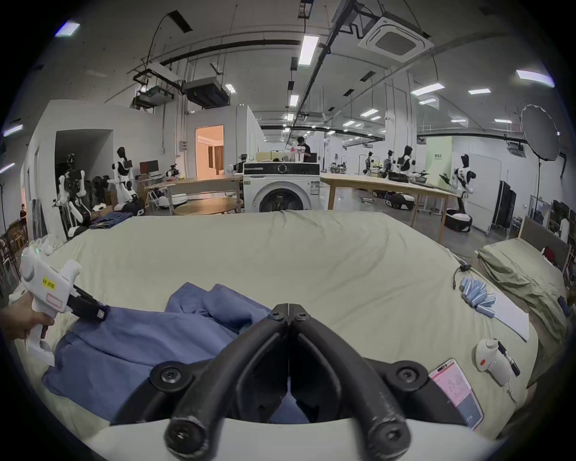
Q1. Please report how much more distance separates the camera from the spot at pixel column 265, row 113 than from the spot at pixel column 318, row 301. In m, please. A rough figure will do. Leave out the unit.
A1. 6.6

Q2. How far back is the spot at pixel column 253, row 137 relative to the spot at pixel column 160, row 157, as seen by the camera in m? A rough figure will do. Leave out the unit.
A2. 1.9

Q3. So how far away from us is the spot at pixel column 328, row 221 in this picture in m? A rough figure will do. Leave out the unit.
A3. 0.8

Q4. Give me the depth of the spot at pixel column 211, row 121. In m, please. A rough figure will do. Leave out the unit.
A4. 5.0

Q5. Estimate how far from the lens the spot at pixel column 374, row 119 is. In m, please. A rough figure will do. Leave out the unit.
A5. 6.3

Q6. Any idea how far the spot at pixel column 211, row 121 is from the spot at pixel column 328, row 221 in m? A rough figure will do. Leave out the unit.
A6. 6.5

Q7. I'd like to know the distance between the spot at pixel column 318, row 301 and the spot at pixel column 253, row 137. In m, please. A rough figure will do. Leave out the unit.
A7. 7.5

